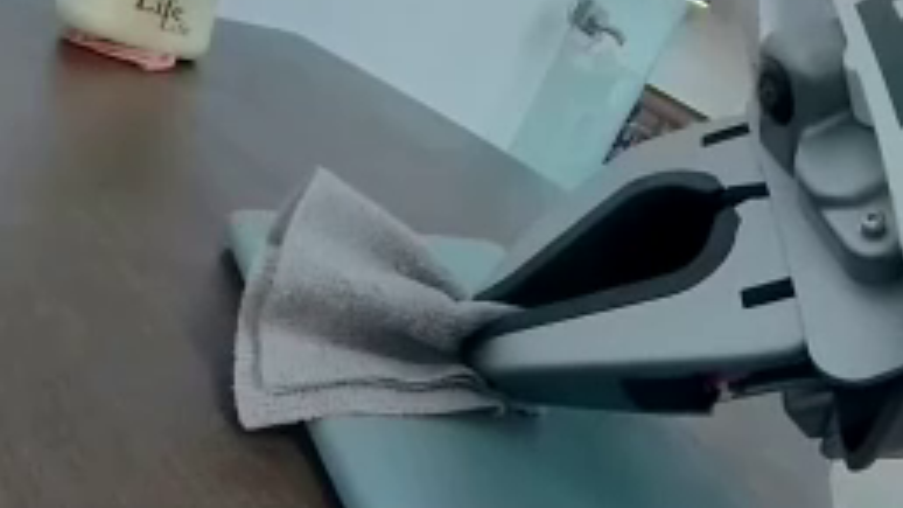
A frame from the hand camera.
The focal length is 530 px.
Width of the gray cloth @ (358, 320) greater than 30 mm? yes
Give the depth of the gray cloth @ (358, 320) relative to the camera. 15.3 cm
